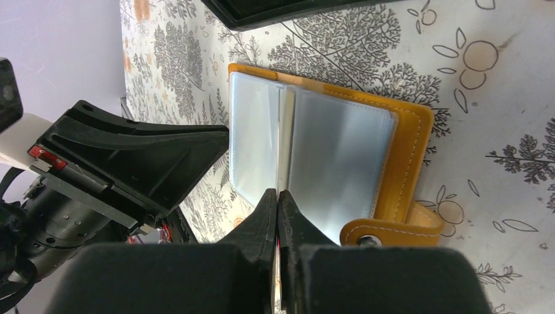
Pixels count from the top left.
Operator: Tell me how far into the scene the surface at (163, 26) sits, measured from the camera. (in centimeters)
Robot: It's 33.4cm away.
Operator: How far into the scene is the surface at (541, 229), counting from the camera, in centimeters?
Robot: About 9.3cm.
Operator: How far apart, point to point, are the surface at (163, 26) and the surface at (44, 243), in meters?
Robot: About 0.256m, straight-line.
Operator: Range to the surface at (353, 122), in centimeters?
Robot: The camera is 13.5cm from the surface at (353, 122).
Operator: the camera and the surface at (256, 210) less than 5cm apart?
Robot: no
